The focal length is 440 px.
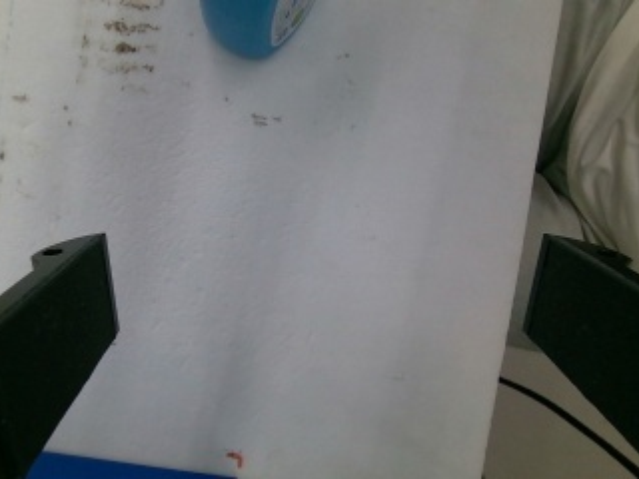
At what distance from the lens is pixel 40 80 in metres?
0.214

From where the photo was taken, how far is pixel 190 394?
9.15 inches

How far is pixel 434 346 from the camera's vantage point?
0.841ft

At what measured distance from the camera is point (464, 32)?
0.253 metres

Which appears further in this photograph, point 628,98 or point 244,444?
point 628,98

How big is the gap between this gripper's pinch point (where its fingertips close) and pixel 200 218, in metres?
0.134

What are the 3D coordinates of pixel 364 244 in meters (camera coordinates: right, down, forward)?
(0.024, 0.003, 0.247)

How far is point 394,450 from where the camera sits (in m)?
0.254

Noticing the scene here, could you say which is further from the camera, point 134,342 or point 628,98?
point 628,98

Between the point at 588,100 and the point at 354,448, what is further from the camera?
the point at 588,100

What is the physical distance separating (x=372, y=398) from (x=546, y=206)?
0.852 ft

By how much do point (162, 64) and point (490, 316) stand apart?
232mm

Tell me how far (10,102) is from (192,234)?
11.7 centimetres

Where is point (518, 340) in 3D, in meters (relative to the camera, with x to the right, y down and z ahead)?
(0.181, 0.093, 0.414)

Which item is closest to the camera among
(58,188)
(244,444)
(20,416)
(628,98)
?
(20,416)

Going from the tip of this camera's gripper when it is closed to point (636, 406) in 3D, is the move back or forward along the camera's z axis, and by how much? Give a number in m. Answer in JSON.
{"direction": "back", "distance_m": 0.037}

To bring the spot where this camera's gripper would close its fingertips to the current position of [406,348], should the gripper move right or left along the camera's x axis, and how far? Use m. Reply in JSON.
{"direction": "right", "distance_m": 0.050}

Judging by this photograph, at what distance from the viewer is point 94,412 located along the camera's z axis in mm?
224

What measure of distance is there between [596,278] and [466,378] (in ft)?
0.634

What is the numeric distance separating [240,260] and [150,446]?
0.113 metres

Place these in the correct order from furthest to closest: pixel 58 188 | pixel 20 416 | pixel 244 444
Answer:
1. pixel 244 444
2. pixel 58 188
3. pixel 20 416

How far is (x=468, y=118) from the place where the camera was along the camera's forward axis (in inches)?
10.04

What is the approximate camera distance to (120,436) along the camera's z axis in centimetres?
22.6

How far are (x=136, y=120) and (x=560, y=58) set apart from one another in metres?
0.357

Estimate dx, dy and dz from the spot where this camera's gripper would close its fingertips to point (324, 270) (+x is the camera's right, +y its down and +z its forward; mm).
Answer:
(3, 10, 129)

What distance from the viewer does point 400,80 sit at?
0.247 meters

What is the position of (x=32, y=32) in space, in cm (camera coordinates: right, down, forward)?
(-15.0, -10.8, 21.3)
